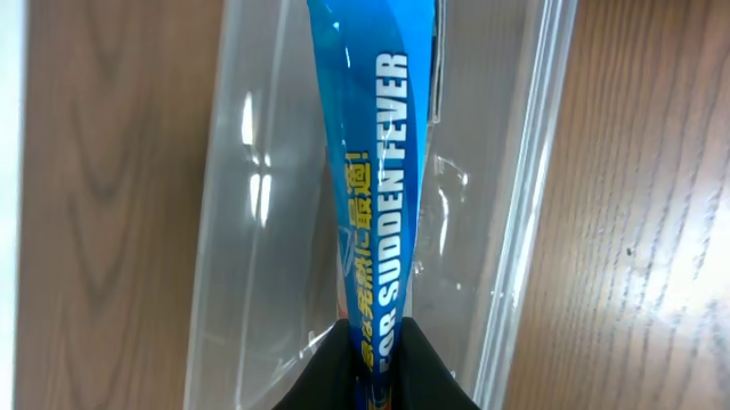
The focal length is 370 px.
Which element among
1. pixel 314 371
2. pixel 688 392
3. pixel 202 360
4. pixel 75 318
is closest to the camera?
pixel 314 371

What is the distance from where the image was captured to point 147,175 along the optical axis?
0.974 ft

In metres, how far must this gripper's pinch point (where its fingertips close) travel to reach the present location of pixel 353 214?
0.041

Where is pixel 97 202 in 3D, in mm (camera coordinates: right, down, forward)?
(-231, -3, 314)

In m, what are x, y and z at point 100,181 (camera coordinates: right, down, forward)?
(-0.227, -0.021, 0.312)

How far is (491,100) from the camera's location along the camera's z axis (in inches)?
8.52

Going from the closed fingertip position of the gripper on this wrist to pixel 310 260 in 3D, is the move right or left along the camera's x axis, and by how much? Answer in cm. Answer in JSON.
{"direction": "left", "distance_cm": 3.8}

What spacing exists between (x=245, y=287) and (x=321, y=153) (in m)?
0.114

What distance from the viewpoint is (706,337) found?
7.47 inches

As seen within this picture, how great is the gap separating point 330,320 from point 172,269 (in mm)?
138

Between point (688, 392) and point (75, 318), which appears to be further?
point (75, 318)

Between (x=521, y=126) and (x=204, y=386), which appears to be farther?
(x=204, y=386)

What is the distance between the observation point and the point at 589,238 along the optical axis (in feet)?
0.670

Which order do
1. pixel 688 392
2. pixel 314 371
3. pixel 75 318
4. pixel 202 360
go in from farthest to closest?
pixel 75 318 > pixel 202 360 > pixel 688 392 > pixel 314 371

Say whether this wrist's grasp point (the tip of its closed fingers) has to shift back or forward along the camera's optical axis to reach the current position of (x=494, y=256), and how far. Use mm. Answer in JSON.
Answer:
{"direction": "forward", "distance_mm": 124}

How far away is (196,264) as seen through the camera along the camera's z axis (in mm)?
285

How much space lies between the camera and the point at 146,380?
0.304 m

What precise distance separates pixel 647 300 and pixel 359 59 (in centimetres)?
21.5

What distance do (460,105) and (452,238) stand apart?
0.081 m

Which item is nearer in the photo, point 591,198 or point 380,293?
point 380,293

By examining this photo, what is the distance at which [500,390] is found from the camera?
22.1 centimetres

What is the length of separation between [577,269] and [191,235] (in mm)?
267

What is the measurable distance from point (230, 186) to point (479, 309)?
0.192 metres

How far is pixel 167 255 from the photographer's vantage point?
29.3cm

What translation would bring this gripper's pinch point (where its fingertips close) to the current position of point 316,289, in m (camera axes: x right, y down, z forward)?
(-0.034, 0.024, 0.160)

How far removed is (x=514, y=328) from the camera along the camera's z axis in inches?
8.56

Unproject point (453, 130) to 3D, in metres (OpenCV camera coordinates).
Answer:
(0.051, -0.046, 0.223)
